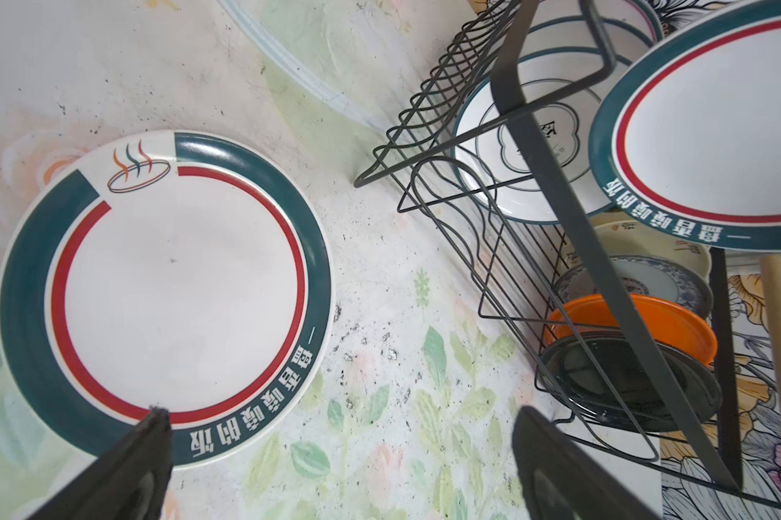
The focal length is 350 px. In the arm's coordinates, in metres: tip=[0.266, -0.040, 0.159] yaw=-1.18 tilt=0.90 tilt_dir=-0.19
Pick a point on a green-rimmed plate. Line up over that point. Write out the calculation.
Green-rimmed plate: pixel (167, 285)
Where the gripper would land: (204, 375)
Error right in the picture: about -0.025 m
Error up in the picture: about 0.049 m
Picture right, in the arm's axes = (cos(yaw), sin(yaw)) = (cos(-1.18), sin(-1.18)) = (0.381, -0.925)
Picture up, in the arm's axes = (-sin(yaw), cos(yaw)) = (0.925, 0.381)
Move = error right * picture right + error up * picture up = -0.025 * (0.381, -0.925) + 0.049 * (0.925, 0.381) = (0.036, 0.042) m
Goal = tip + move = (0.266, -0.040) + (0.036, 0.042) = (0.302, 0.002) m
Length of the move = sqrt(0.036^2 + 0.042^2) = 0.055 m
Lined up before the move (within 0.02 m)? 0.055 >= 0.02, so no
